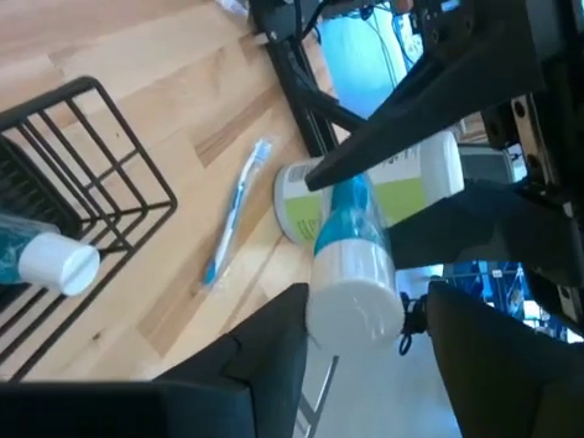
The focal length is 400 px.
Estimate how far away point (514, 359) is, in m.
0.07
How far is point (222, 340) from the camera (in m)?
0.07
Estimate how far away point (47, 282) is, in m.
0.17
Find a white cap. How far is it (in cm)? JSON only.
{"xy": [57, 261], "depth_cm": 16.6}
